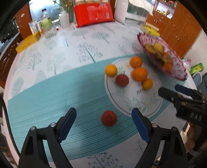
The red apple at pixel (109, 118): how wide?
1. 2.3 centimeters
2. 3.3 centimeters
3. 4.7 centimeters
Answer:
2.
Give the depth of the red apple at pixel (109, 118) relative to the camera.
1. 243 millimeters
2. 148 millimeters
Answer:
2.
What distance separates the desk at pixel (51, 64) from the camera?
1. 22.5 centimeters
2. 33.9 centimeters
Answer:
1.
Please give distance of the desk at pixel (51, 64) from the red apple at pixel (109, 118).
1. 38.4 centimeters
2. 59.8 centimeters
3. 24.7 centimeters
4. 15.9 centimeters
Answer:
3.
